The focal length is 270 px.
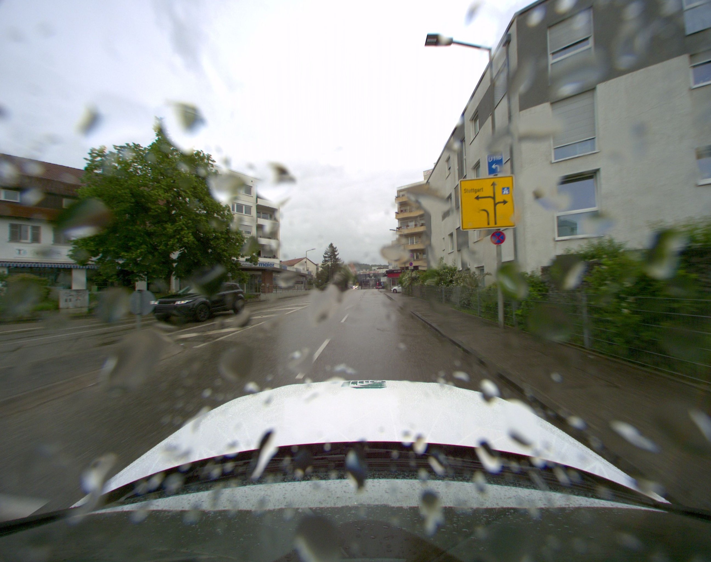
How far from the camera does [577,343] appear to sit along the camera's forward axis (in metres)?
5.31

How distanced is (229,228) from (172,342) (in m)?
17.2

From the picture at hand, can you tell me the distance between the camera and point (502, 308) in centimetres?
825

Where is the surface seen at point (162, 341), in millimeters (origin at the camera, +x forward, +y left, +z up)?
(6287, 4669, -1442)

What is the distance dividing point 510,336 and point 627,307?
3.10 m

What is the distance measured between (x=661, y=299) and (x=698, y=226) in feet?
3.71

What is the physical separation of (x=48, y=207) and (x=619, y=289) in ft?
116

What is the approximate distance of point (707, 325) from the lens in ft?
11.4

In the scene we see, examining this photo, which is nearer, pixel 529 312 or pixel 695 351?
pixel 695 351

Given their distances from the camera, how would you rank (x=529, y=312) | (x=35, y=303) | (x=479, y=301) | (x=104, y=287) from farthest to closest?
(x=104, y=287)
(x=35, y=303)
(x=479, y=301)
(x=529, y=312)

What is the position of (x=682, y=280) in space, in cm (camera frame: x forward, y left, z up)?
(392, -474, -1)

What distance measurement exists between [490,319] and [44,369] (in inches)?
421

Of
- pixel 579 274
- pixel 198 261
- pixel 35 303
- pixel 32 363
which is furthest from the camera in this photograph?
pixel 198 261

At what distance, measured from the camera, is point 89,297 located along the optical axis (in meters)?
16.7

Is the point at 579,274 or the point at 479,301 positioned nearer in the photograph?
the point at 579,274

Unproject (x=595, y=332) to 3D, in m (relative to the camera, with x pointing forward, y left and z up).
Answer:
(4.98, -4.39, -0.98)

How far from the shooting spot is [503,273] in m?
12.5

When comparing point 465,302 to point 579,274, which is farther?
point 465,302

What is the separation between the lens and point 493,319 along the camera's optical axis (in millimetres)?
8920

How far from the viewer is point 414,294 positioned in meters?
25.3

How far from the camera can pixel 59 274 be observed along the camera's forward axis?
82.9 ft

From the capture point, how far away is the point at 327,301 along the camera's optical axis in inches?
807

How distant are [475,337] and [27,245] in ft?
106
